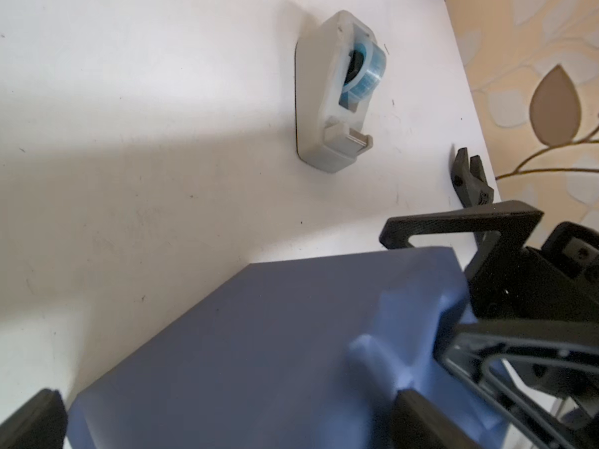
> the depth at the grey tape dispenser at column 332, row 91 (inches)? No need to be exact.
The grey tape dispenser at column 332, row 91 sits about 11 inches away.
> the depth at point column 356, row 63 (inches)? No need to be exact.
Point column 356, row 63 sits about 11 inches away.
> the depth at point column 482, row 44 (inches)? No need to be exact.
Point column 482, row 44 sits about 25 inches away.
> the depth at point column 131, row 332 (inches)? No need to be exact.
Point column 131, row 332 sits about 7 inches away.
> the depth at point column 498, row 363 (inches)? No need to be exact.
Point column 498, row 363 sits about 5 inches away.
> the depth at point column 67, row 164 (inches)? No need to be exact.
Point column 67, row 164 sits about 6 inches away.
